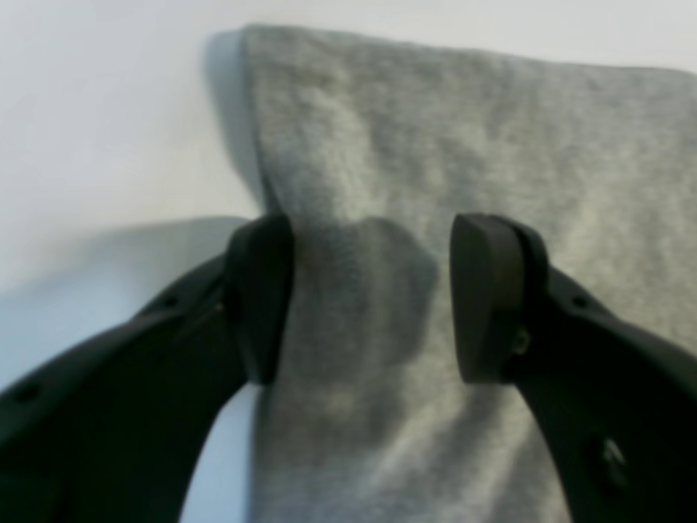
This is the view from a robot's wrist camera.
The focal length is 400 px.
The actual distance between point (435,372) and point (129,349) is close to 8.8 centimetres.
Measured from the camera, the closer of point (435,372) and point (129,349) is point (129,349).
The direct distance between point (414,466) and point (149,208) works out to 11.6 centimetres.
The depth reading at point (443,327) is 12.7 centimetres.
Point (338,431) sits 11.9 centimetres from the camera.
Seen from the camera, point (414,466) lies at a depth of 11.9 centimetres.
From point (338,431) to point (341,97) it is 10.8 centimetres.
